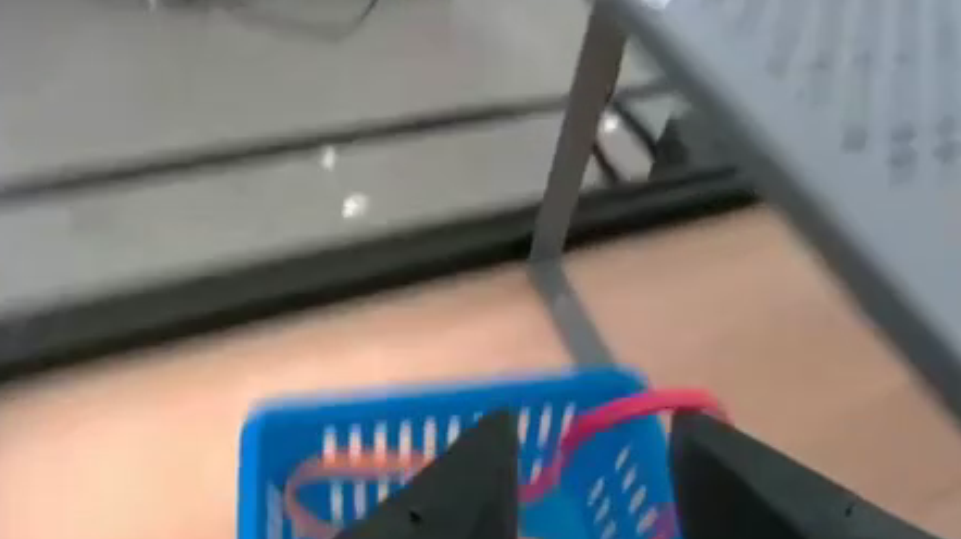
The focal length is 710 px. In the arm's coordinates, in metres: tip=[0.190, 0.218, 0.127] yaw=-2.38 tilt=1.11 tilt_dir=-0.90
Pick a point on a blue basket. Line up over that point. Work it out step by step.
Blue basket: at (355, 444)
Going straight down, the gripper lands at: (596, 431)
Error right in the picture ≈ -0.046 m
Error up in the picture ≈ 0.047 m
Picture right, in the arm's axes = (cos(yaw), sin(yaw)) = (cos(-2.38), sin(-2.38)) = (-0.724, -0.690)
Picture up, in the arm's axes = (-sin(yaw), cos(yaw)) = (0.690, -0.724)
Move = error right × picture right + error up × picture up = -0.046 × (-0.724, -0.690) + 0.047 × (0.690, -0.724) = (0.066, -0.002) m
Target = tip + move = (0.190, 0.218) + (0.066, -0.002) = (0.256, 0.216) m
Length of the move = √(0.066² + (-0.002)²) = 0.066 m
Already lined up (within 0.02 m)? 0.066 ≥ 0.02, so no
